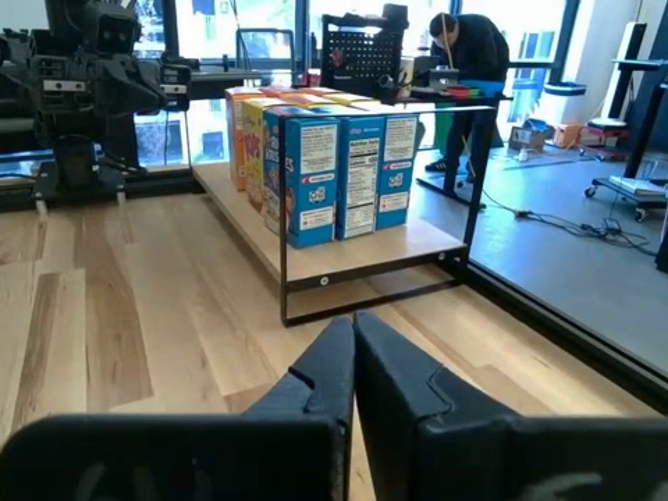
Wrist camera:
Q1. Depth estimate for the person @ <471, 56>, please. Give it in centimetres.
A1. 310.8cm

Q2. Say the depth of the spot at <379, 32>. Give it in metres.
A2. 2.417m

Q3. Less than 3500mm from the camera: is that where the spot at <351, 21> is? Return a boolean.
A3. true

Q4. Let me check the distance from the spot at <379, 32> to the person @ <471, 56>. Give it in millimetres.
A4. 988mm

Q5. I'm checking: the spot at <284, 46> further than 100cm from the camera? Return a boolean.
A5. true

